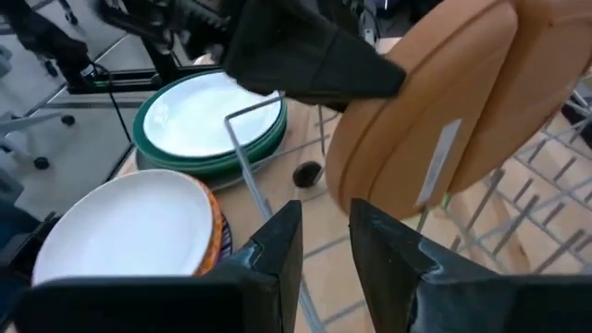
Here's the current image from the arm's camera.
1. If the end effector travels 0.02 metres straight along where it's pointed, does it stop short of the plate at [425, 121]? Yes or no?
Yes.
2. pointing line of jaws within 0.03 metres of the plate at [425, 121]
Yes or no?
No.
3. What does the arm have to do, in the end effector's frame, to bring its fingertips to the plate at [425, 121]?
Right: 0.047 metres, then up: 0.028 metres, then forward: 0.034 metres.
